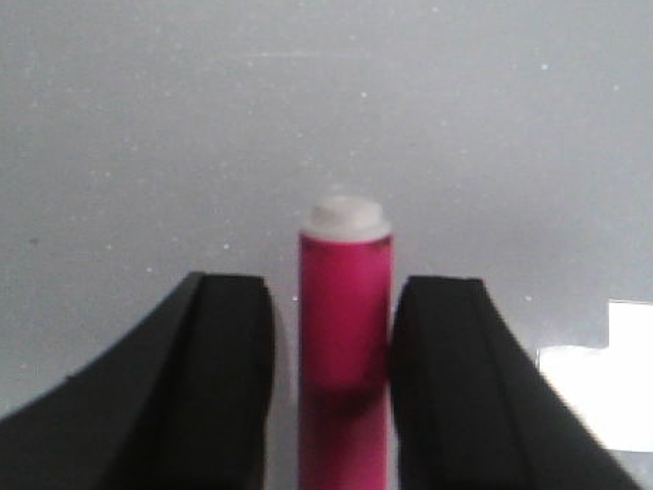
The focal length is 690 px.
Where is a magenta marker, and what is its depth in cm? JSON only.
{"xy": [346, 342], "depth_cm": 11.1}
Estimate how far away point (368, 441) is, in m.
0.12
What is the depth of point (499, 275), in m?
0.13
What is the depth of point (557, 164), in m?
0.12
